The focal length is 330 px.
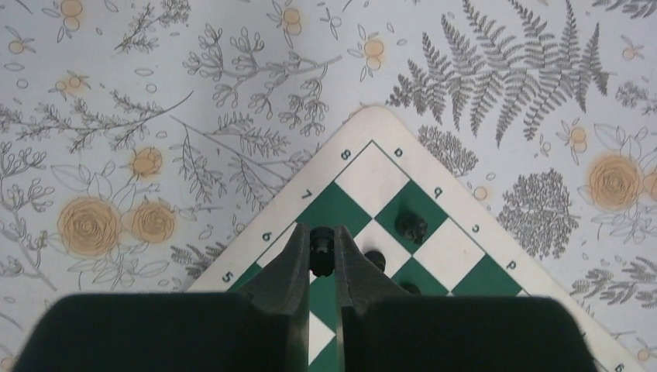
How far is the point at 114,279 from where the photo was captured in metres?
0.215

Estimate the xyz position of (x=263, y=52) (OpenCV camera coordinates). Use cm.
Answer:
(-4.4, -8.9, 21.6)

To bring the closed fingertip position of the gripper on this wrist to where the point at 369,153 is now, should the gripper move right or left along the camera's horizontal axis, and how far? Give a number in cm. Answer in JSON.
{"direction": "right", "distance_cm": 2.8}

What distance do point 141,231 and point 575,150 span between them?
0.300 meters

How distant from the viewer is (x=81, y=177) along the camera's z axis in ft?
0.695

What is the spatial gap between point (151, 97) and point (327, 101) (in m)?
0.113

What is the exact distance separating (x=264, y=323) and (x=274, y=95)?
197mm

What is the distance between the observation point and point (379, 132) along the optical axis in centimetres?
22.1

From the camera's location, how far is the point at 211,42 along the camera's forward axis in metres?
0.214

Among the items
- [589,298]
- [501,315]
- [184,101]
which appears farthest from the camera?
[589,298]

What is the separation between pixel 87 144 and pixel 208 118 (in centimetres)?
7.9

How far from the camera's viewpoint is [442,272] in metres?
0.227

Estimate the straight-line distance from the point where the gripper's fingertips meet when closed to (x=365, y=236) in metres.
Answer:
0.078

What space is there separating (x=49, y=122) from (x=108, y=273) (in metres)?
0.103

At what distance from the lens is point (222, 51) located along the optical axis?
0.704ft

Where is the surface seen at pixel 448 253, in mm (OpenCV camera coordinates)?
(81, 44, 226)

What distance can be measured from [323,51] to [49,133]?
18.3 centimetres

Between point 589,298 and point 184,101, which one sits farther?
point 589,298

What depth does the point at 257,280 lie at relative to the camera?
85mm

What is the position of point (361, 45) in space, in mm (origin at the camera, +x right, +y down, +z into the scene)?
(20, -95, 220)

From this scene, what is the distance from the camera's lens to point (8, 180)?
8.25 inches

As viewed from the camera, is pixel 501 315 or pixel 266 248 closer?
pixel 501 315

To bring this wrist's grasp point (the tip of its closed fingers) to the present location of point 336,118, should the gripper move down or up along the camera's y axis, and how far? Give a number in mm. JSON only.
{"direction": "up", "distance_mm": 65}

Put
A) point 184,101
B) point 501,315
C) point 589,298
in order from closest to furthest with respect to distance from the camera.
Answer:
point 501,315, point 184,101, point 589,298

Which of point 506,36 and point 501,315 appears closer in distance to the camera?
point 501,315

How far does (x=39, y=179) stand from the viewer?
0.691ft

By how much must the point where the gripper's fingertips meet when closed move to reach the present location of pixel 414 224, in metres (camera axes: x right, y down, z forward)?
(0.054, 0.003, 0.058)
